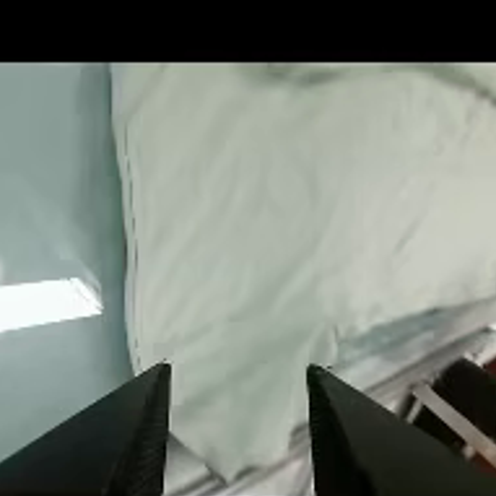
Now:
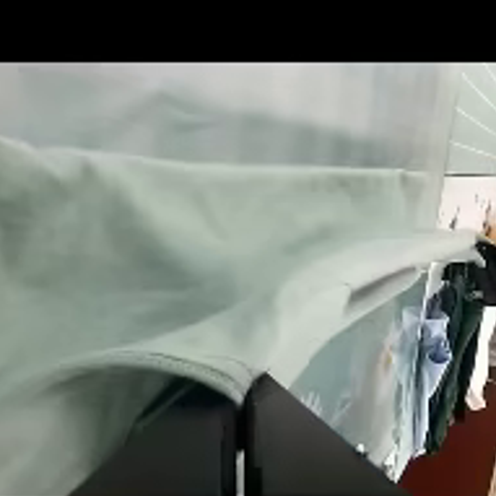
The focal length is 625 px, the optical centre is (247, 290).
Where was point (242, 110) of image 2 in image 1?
out of view
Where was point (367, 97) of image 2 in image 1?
out of view
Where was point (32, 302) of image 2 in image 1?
out of view
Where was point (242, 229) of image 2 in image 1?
out of view
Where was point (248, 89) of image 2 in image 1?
out of view
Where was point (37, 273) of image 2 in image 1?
out of view
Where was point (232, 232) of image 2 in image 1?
out of view
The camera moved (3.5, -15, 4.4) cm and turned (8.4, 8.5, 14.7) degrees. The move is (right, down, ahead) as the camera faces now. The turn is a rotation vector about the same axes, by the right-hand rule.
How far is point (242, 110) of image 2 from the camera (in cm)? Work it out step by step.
In image 1: out of view, so can't triangulate
Depth by eye: about 35.5 cm
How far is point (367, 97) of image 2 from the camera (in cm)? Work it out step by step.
In image 1: out of view, so can't triangulate
Depth by eye: about 53.9 cm
